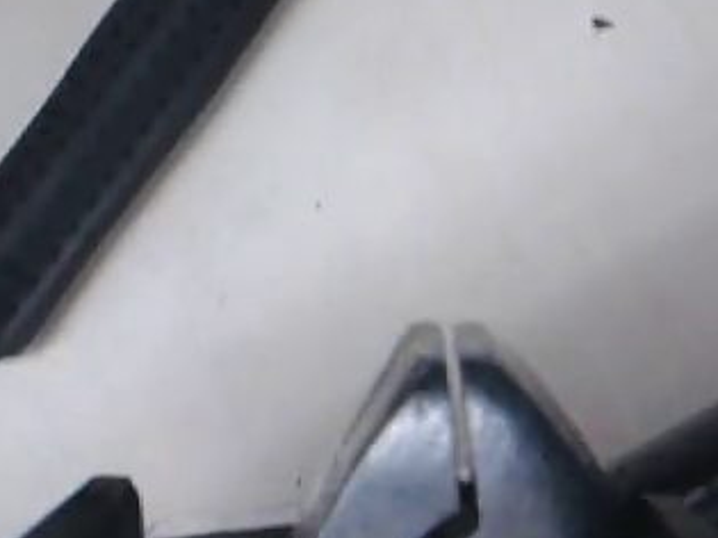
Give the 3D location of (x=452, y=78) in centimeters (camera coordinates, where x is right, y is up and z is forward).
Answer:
(1.7, 3.4, 20.3)

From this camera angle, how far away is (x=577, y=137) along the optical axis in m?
0.202

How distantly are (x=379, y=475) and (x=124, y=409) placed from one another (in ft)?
0.320

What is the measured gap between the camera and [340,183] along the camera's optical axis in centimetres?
20.3

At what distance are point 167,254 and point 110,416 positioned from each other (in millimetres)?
31

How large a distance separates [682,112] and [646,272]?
1.15 inches

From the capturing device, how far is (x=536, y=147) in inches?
7.95

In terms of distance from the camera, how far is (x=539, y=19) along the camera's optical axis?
0.202 meters

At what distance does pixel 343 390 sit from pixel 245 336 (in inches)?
0.80

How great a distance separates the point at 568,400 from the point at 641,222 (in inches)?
1.35

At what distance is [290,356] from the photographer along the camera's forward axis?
7.96 inches

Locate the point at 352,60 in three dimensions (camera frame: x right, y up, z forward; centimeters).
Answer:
(-0.1, 3.8, 20.3)

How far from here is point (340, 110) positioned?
7.99 inches

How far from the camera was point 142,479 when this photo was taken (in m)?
0.203

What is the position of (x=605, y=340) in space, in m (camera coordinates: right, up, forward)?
(0.044, -0.013, 0.201)

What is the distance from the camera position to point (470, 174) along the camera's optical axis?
0.663 ft

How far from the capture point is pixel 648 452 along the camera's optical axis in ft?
0.623

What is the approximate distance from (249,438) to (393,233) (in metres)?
0.045
